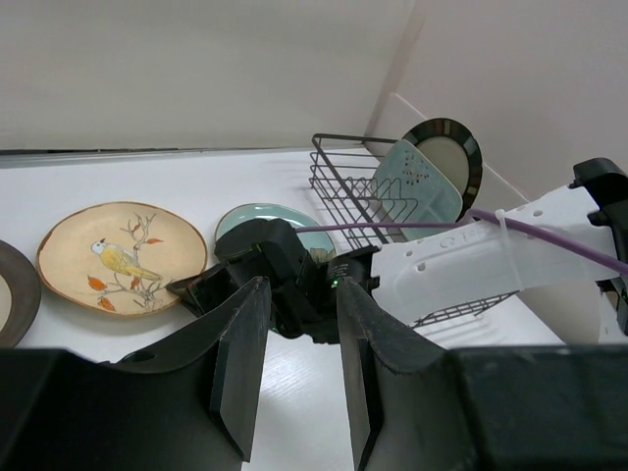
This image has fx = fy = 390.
In which direction and by how much should the end effector translate sideways to align with the cream floral plate seen at x=112, y=255, in cm? Tell me briefly.
Answer: 26.1 centimeters to the left, roughly.
How far does the camera sit from the cream floral plate seen at x=112, y=255, in cm? Tell me briefly.
Answer: Around 50.0 centimeters.
